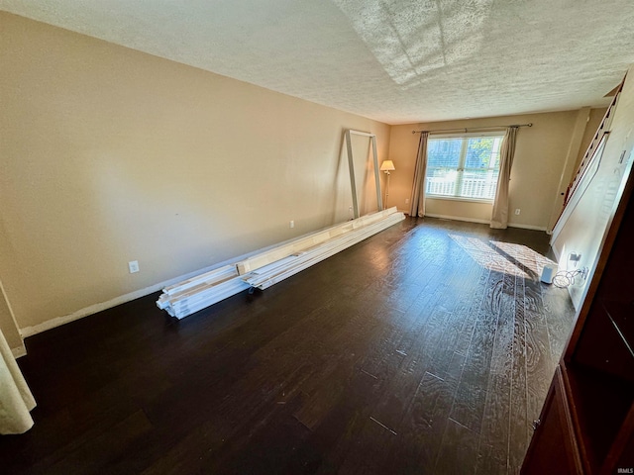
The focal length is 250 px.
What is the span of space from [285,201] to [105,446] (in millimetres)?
3183

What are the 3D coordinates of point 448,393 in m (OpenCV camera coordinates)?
(0.80, 0.95, 1.52)

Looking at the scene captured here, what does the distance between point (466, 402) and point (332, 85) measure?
11.0 ft

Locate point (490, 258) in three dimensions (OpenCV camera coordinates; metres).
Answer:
(2.54, 0.31, 3.66)

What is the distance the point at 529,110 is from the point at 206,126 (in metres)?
5.44

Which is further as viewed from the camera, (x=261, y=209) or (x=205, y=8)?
(x=261, y=209)

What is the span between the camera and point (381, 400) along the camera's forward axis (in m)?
1.47

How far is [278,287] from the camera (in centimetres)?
281

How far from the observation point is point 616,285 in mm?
759

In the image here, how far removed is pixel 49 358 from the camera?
1754mm

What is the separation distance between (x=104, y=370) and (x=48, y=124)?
6.00 ft

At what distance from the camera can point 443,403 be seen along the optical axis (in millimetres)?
1455

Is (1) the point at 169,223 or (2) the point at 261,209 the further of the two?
(2) the point at 261,209

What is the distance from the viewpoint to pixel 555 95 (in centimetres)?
347

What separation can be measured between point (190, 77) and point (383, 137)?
4.96 metres

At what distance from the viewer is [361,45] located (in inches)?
78.6

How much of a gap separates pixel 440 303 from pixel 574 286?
56.9 inches

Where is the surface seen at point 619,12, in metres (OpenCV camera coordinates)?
(1.89, -1.40, 1.56)

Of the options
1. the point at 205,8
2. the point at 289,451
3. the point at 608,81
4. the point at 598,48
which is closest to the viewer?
the point at 289,451

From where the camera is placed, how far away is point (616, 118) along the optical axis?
2992 mm

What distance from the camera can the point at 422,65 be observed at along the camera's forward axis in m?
2.41

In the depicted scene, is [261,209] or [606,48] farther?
[261,209]

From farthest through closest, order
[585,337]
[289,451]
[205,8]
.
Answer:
[205,8], [289,451], [585,337]
